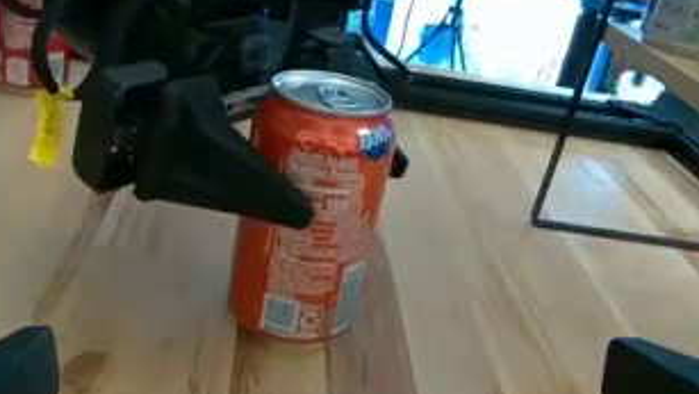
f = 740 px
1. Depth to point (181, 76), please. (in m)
0.350 meters, roughly.
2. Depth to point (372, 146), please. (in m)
0.318 meters, roughly.
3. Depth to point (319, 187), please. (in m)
0.317 meters, roughly.
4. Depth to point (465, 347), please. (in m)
0.396 meters, roughly.
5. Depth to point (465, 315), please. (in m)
0.425 meters, roughly.
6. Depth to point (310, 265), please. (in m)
0.332 meters, roughly.
